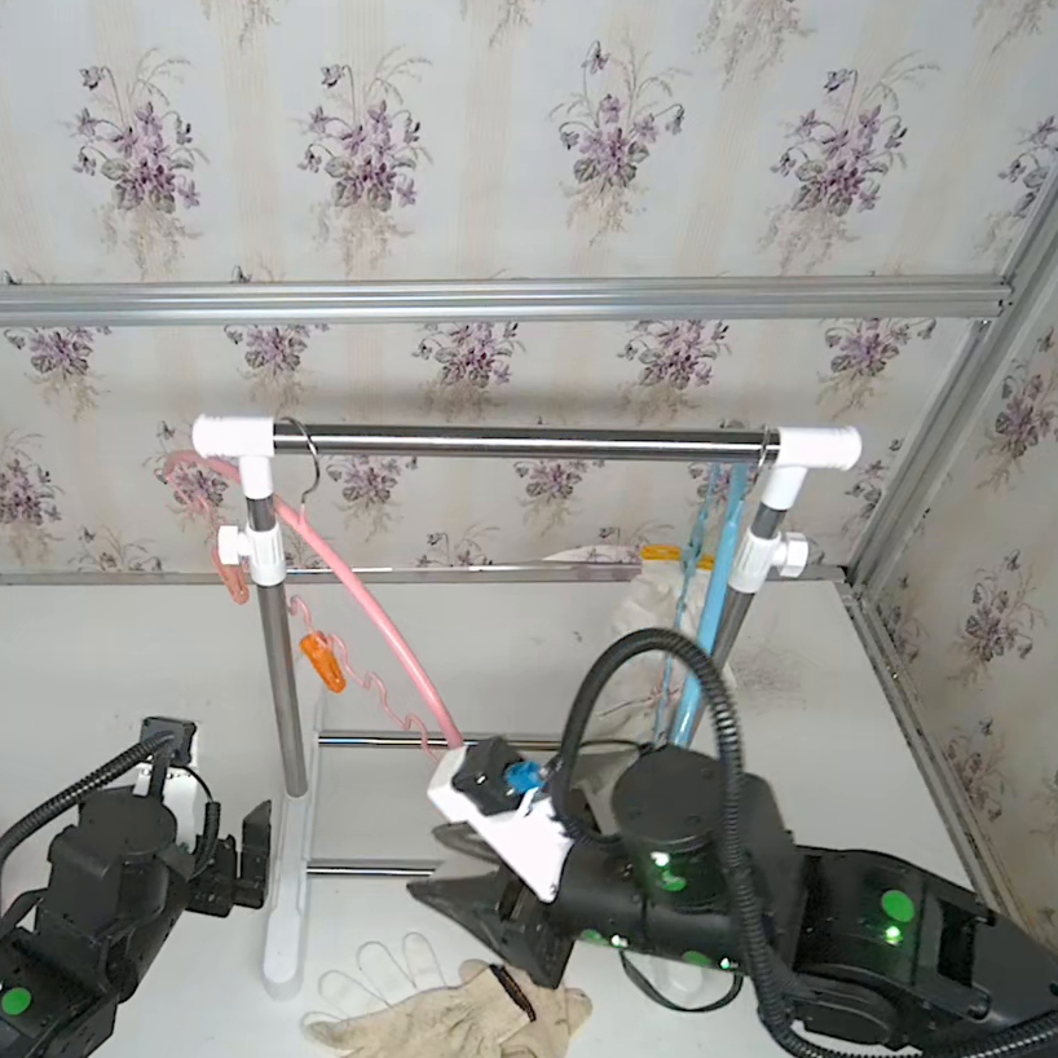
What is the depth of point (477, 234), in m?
0.957
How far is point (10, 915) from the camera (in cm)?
56.4
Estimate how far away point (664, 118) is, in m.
0.874
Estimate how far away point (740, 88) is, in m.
0.853
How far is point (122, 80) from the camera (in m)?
0.839
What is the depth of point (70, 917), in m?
0.538
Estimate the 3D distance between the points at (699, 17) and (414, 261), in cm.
32.0
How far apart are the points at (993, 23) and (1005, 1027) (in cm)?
85.0
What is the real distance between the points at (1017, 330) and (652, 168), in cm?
42.8
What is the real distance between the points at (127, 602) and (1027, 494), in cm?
106.1
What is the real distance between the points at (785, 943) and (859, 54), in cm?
80.5
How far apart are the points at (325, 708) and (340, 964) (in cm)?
29.2
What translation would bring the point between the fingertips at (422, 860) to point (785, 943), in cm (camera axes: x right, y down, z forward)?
16.9, 0.9, -14.7
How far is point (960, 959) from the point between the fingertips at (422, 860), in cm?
29.4
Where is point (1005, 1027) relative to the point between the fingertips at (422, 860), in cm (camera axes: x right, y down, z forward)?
24.9, 3.4, -18.7
